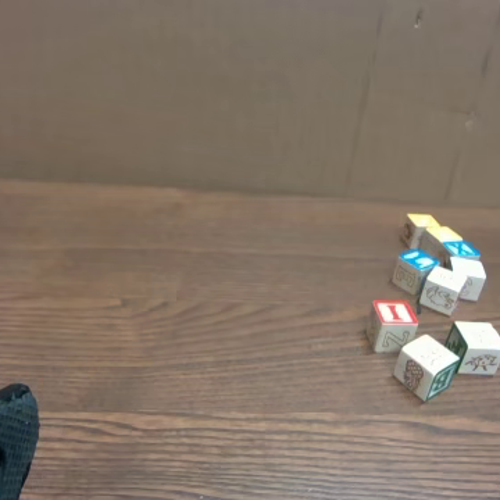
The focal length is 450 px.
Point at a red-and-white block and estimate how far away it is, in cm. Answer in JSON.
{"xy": [393, 325], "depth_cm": 34.8}
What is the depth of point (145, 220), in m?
0.522
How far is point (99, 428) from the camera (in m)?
0.279
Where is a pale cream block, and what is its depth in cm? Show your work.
Location: (475, 347)
Edge pixels: (475, 322), (475, 374)
Size in the image = 374 − 322 = 52 px
Real size ≈ 3.9 cm
Depth = focal length × real size / size in the image = 450 × 3.9 / 52 = 33.8 cm
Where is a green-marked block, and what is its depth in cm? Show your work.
Location: (427, 367)
Edge pixels: (402, 350), (449, 384)
Size in the image = √((449 − 402)² + (384 − 350)²) = 58 px
Real size ≈ 4.3 cm
Depth = focal length × real size / size in the image = 450 × 4.3 / 58 = 33.4 cm
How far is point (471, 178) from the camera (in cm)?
62.6
